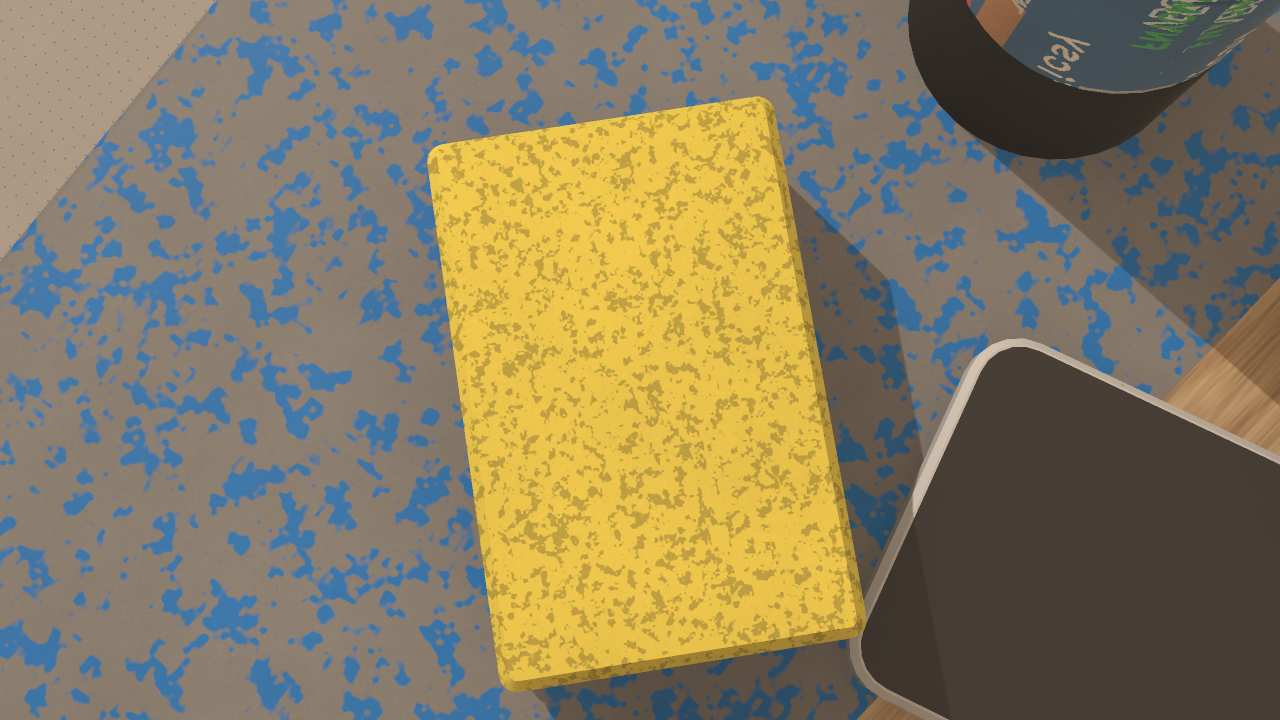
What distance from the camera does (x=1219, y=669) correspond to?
267 millimetres

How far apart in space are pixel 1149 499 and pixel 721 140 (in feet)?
0.36

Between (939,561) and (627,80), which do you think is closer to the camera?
(939,561)

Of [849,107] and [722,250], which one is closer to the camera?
[722,250]

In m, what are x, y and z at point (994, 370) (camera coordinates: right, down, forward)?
(0.070, 0.002, 0.276)

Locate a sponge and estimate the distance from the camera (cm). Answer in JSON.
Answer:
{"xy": [642, 395], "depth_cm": 25.0}

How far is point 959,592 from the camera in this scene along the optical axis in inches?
10.59

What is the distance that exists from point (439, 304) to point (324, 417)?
0.03 metres

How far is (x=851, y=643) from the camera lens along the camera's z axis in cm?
26.9

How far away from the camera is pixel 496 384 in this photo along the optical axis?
0.820ft

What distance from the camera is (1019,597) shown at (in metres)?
0.27

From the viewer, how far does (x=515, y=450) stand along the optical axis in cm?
24.8

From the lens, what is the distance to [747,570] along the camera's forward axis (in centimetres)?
24.5

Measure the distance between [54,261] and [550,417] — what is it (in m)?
0.12

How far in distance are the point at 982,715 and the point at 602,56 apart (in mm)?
154

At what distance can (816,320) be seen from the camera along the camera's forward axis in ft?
0.94

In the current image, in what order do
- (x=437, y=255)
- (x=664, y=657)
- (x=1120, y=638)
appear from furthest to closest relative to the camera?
1. (x=437, y=255)
2. (x=1120, y=638)
3. (x=664, y=657)

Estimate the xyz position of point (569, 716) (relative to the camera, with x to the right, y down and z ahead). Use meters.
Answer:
(-0.014, 0.070, 0.273)
